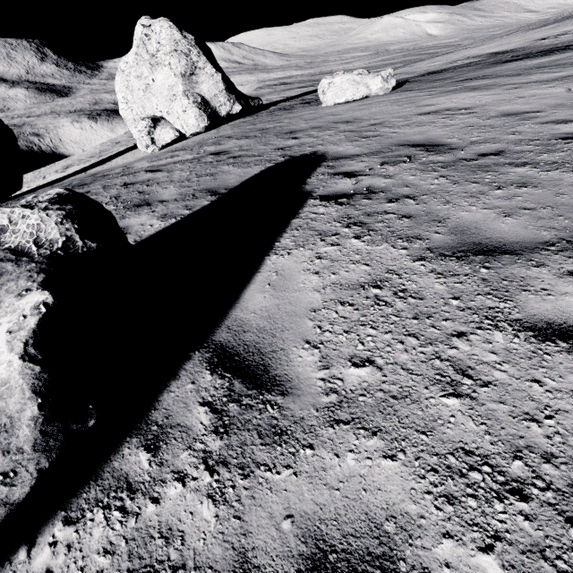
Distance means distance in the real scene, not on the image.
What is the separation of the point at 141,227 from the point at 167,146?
14.8m

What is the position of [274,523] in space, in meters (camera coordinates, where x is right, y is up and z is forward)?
(-0.06, -1.20, 1.45)

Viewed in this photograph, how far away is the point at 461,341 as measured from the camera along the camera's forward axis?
205cm

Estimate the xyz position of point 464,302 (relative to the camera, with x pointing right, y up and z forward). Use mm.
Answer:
(1434, -126, 2312)

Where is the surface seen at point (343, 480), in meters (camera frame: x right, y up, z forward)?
(0.31, -1.04, 1.54)

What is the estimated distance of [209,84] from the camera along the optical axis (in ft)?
51.9

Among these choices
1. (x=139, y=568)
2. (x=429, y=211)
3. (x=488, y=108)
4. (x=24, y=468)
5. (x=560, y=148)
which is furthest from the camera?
(x=488, y=108)

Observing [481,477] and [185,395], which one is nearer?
[481,477]

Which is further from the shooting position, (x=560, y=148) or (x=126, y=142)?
(x=126, y=142)

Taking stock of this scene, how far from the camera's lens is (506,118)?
6.14 metres

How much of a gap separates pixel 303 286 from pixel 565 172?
3933mm

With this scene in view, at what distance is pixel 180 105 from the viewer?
15.1 m

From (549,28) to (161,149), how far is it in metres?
26.9

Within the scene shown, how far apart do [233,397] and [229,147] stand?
897 centimetres

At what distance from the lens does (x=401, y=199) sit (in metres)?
3.96

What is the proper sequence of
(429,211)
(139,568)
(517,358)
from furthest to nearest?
(429,211) > (517,358) > (139,568)

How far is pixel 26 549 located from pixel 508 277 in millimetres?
3709

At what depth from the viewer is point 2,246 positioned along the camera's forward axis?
2.10 meters

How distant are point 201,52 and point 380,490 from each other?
20.6 m

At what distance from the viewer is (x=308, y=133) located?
855 cm

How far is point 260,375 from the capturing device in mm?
2137

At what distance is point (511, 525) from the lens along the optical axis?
1.30 metres

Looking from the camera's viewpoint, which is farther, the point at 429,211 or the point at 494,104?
the point at 494,104
